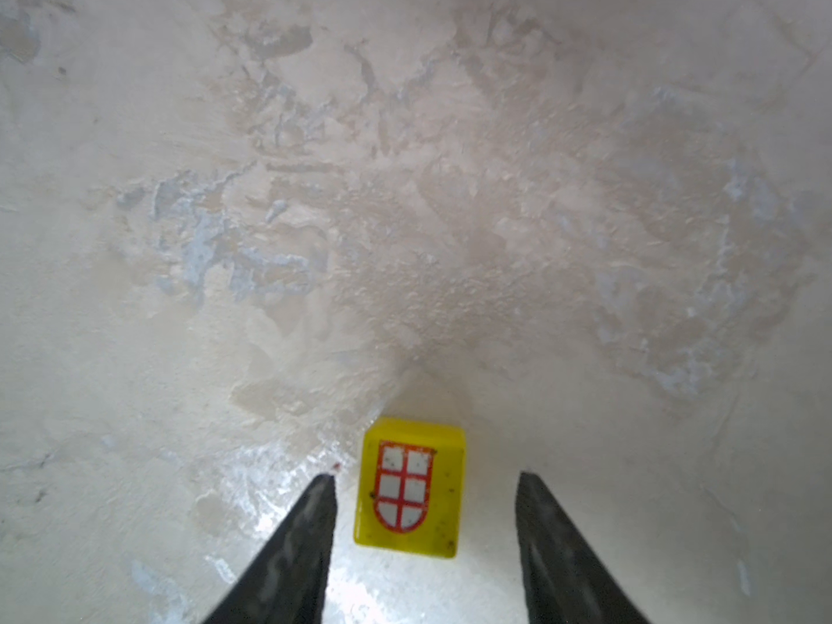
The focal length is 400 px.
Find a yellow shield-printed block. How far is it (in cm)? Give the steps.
Location: (411, 469)
Edge pixels: (360, 481), (461, 492)
Span in pixels = sqrt((461 - 360)^2 + (492 - 481)^2) = 102 px
Physical span ≈ 2.8 cm
Distance = focal length * physical span / span in pixels = 400 * 2.8 / 102 = 11.0 cm
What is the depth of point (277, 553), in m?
0.07
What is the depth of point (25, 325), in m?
0.14
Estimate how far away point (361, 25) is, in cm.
14.4
